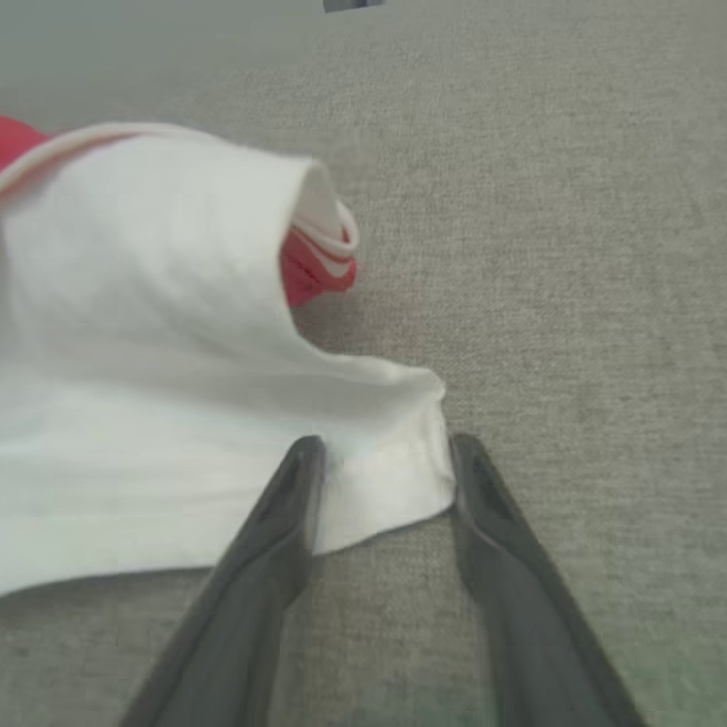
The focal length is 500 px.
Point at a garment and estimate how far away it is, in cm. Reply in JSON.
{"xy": [69, 410], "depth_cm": 11.0}
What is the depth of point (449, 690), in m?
0.079
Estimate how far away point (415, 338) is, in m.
0.112
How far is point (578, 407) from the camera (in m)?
0.096
